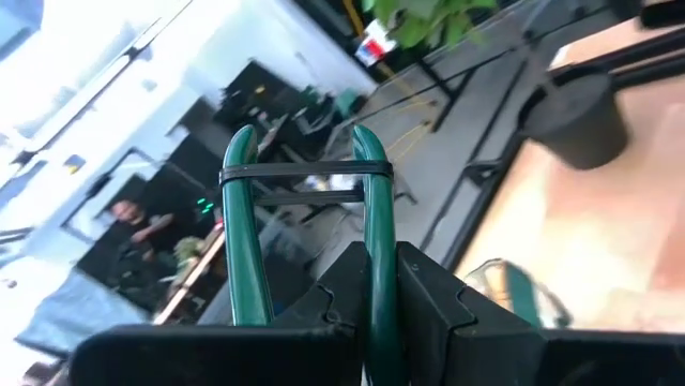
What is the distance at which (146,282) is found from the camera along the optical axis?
330.8 cm

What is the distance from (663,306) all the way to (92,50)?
15.107 feet

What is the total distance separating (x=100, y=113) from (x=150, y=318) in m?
2.255

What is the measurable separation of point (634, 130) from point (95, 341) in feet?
1.935

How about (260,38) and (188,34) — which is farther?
(260,38)

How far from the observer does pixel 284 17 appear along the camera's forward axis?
180.08 inches

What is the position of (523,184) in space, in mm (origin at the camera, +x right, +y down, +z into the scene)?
(281, -18, 544)

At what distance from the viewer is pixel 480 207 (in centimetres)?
57.0

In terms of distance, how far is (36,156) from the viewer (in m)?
3.379

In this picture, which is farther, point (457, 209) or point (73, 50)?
point (73, 50)

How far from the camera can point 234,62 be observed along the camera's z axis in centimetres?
441.0

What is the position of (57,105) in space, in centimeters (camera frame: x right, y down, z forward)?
(-292.6, -91.9, 347.5)

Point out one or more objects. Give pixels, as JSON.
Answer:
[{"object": "pruning shears", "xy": [305, 214]}]

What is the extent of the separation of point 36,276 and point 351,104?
157.48 inches

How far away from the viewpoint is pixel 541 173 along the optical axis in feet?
1.740

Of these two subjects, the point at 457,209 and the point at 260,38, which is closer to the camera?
the point at 457,209

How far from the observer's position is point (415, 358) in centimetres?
7.7

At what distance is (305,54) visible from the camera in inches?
187.59
